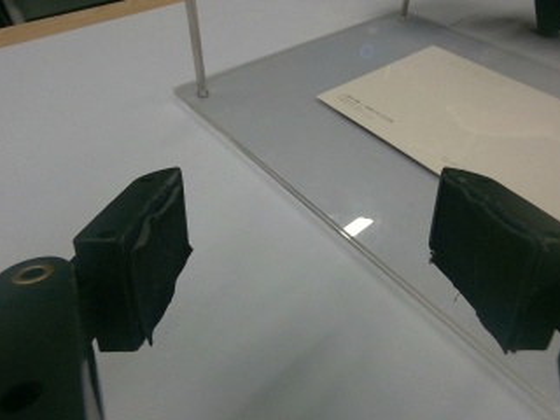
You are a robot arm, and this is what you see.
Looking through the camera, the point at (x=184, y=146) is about 9 in away.
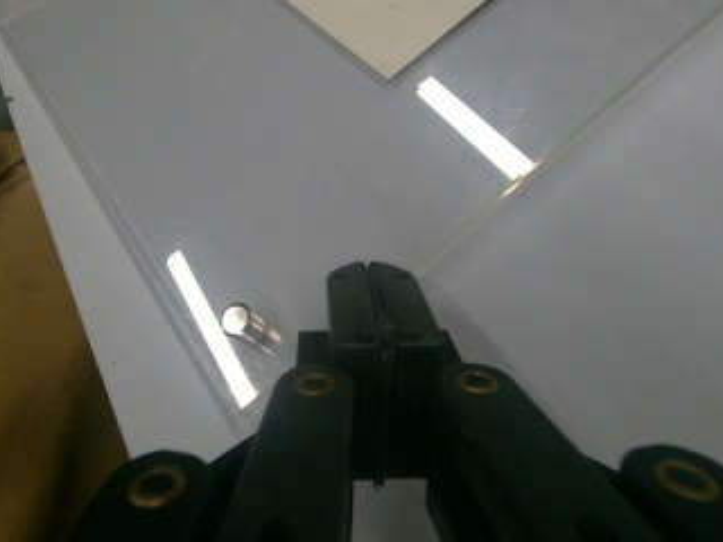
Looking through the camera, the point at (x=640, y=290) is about 6 in away.
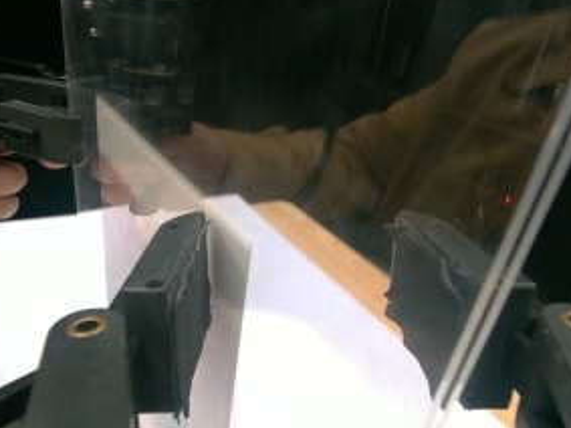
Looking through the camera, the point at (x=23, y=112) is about 8 in away.
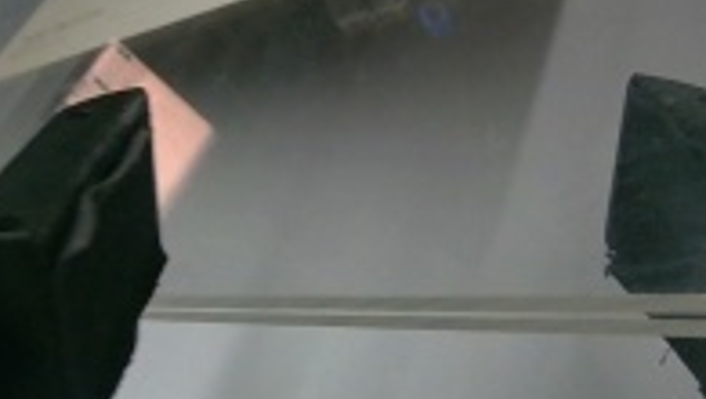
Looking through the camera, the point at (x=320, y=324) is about 6 in away.
